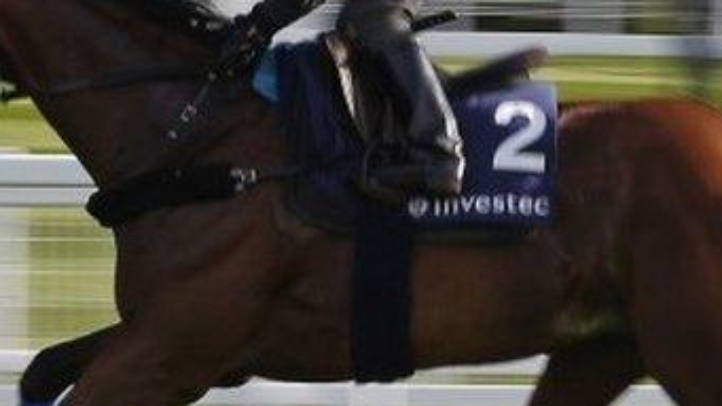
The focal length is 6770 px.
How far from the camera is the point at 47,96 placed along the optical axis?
41.8ft

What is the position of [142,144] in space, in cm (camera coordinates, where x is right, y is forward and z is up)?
(-40, 1247, 11)

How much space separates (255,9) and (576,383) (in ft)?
3.67

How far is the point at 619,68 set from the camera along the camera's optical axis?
36548mm

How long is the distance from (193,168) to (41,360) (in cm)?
84

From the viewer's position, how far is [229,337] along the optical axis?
1215 centimetres

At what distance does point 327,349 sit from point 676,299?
0.66m

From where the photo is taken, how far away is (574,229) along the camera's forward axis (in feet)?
40.4

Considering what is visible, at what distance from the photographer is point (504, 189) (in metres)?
12.2

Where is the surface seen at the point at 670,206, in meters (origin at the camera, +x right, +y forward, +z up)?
(0.56, 12.21, -0.01)

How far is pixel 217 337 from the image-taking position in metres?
12.1

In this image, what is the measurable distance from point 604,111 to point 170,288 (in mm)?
990

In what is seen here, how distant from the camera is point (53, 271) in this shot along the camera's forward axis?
56.5 ft

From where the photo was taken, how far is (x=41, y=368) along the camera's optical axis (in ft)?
42.5

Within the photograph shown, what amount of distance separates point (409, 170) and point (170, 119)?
57cm

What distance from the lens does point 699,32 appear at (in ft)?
108

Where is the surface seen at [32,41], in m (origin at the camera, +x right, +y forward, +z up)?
(-0.62, 12.73, 0.30)

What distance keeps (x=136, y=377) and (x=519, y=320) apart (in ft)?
2.51
